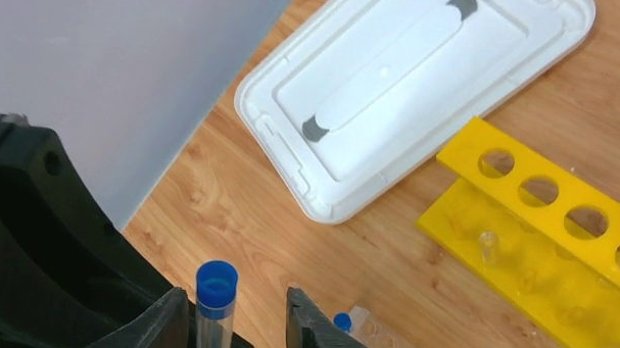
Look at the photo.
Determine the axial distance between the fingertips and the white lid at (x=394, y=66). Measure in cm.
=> About 33.6 cm.
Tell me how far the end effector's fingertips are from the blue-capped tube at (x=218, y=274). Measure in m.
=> About 0.019 m.
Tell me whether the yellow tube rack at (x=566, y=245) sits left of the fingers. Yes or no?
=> No.
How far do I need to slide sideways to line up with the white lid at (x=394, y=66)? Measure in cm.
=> Right: 14.6 cm.
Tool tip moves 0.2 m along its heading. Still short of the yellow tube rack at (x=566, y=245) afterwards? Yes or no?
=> No.
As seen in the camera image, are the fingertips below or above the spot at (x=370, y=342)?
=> Above.
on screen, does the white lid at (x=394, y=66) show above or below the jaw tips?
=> Above.
